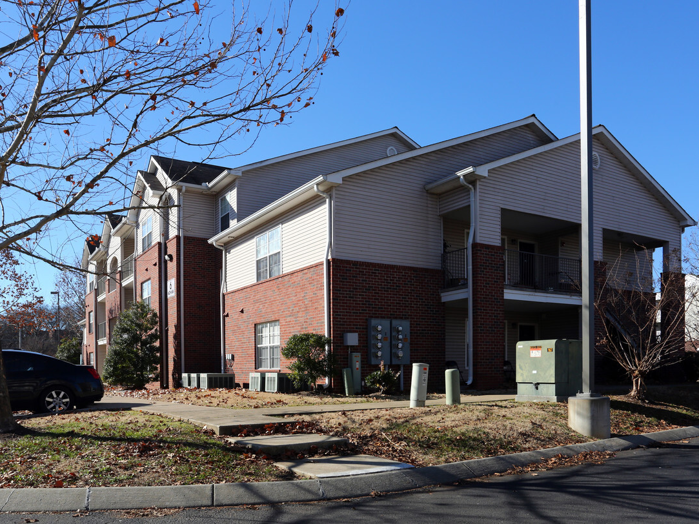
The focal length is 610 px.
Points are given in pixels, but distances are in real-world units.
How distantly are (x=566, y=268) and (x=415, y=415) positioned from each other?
13123 millimetres

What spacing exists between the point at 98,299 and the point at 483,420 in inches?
1307

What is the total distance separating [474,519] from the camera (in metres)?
5.81

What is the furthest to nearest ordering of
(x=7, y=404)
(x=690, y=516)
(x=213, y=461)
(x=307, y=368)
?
(x=307, y=368) > (x=7, y=404) > (x=213, y=461) > (x=690, y=516)

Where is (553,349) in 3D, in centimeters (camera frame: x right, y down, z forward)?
(431, 185, 1302)

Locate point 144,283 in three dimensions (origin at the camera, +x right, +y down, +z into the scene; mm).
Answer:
(-9328, 981, 27344)

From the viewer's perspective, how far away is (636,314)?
17.9 m

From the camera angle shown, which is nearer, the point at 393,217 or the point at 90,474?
the point at 90,474

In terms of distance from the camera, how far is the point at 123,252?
33.1 meters

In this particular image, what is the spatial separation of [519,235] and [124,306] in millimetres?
21470

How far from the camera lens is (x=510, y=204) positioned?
60.1 ft

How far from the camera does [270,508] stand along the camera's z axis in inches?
247

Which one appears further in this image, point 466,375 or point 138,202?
point 138,202

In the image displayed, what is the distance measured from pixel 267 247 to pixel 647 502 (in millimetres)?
15232

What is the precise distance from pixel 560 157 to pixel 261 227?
1014cm

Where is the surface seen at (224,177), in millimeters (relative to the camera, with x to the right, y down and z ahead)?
(-4605, -3096, 22209)

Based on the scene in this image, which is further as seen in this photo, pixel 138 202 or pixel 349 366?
pixel 138 202

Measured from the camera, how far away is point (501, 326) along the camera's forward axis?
17.7m

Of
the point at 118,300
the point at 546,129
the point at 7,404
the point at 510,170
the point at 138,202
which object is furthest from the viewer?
the point at 118,300

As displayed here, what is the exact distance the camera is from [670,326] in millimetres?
15559

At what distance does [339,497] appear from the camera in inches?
265

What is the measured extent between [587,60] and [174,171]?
59.6ft

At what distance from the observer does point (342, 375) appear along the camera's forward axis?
16252 millimetres
